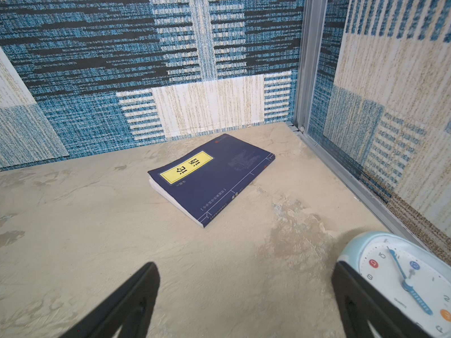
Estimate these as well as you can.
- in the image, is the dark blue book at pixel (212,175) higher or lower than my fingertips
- Higher.
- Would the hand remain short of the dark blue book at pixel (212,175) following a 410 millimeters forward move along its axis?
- No.
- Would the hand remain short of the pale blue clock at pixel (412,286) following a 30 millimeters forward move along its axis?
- Yes.
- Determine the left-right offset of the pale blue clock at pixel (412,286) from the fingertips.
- 14.1 centimeters to the right.
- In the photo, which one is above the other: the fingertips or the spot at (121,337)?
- The fingertips.
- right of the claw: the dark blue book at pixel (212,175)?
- No.
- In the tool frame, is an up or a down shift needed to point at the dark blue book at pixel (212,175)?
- Down.
